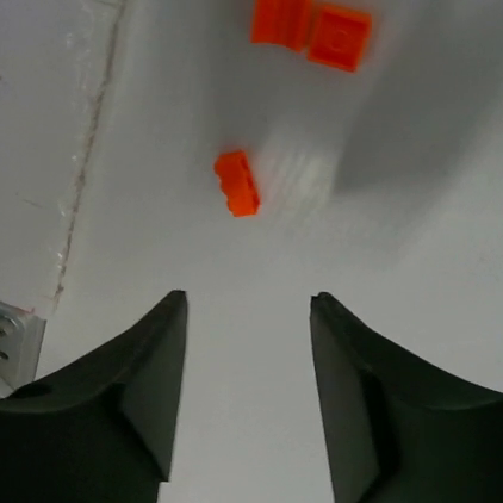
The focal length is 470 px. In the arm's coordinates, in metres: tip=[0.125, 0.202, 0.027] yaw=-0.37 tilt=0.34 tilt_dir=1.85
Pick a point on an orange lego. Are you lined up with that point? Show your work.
Orange lego: at (233, 169)
Where the gripper would land: (273, 225)
Offset right in the picture ≈ -0.014 m
Offset up in the picture ≈ 0.025 m
Picture right, in the arm's axes = (cos(yaw), sin(yaw)) = (cos(-0.37), sin(-0.37)) = (0.932, -0.362)
Picture up, in the arm's axes = (-sin(yaw), cos(yaw)) = (0.362, 0.932)
Move = offset right × picture right + offset up × picture up = -0.014 × (0.932, -0.362) + 0.025 × (0.362, 0.932) = (-0.004, 0.028) m
Goal = tip + move = (0.125, 0.202) + (-0.004, 0.028) = (0.121, 0.230) m
Length of the move = √((-0.004)² + 0.028²) = 0.028 m
Lined up (within 0.02 m)? 0.028 ≥ 0.02, so no
